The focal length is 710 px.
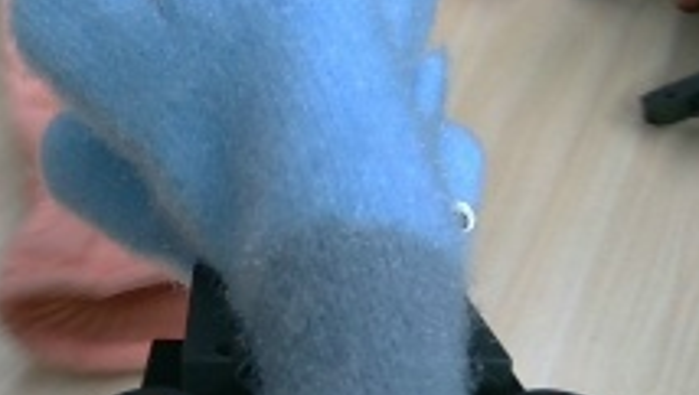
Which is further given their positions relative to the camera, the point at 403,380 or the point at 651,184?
the point at 651,184

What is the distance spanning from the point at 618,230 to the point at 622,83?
86mm

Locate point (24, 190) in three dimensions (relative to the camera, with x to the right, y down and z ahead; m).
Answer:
(-0.119, -0.003, 0.247)

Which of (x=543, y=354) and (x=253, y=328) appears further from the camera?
(x=543, y=354)

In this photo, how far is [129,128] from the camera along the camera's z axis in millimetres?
92

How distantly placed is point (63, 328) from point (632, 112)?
28.1 centimetres

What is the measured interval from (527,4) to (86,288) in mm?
278

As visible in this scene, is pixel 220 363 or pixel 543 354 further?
pixel 543 354

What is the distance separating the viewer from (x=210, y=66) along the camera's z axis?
9.1 centimetres

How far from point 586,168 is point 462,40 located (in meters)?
0.082

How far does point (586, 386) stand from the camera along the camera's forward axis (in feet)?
0.903

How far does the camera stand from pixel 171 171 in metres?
0.091

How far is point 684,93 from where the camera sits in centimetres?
33.3

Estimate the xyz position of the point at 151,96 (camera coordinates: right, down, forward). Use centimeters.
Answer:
(-2.6, -1.3, 9.2)

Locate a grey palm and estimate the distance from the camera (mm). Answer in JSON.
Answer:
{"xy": [344, 354], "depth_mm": 75}

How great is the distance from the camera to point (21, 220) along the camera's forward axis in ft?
0.789

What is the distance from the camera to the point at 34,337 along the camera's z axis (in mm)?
199

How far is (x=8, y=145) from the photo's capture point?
0.834 feet

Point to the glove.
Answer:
[262,79]
